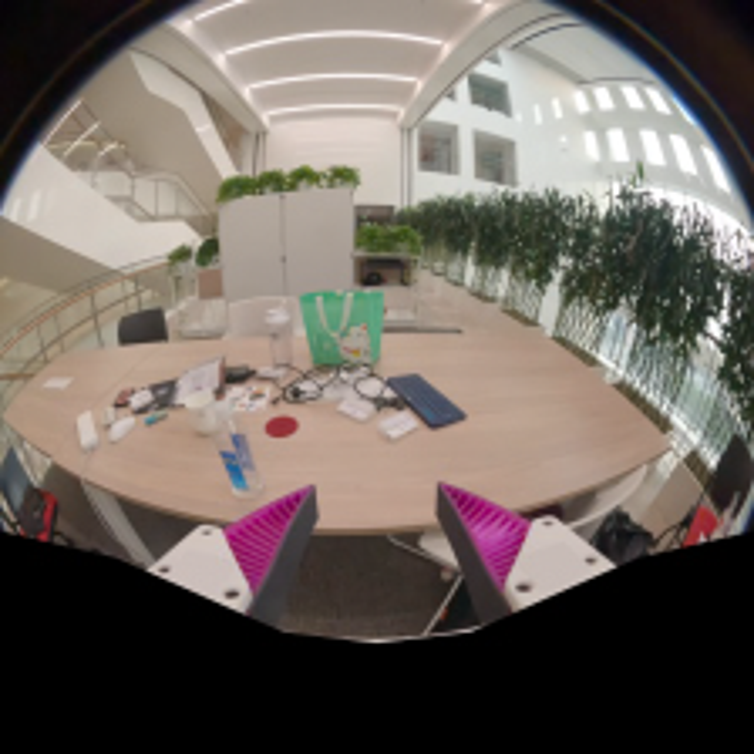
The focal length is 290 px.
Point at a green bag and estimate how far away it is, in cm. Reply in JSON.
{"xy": [341, 324], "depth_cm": 98.2}
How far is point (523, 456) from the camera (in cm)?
64.9
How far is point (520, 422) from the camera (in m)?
0.776
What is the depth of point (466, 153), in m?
5.448
